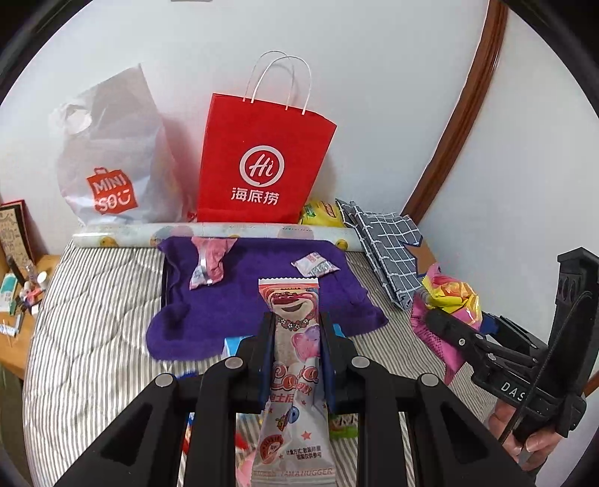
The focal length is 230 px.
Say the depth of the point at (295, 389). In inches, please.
3.1
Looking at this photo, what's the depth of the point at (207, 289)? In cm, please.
34.3
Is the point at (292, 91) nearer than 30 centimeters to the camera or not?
No.
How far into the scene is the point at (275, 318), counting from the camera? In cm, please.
10.6
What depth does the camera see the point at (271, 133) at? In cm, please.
36.1
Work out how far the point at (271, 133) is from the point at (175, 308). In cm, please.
32.4
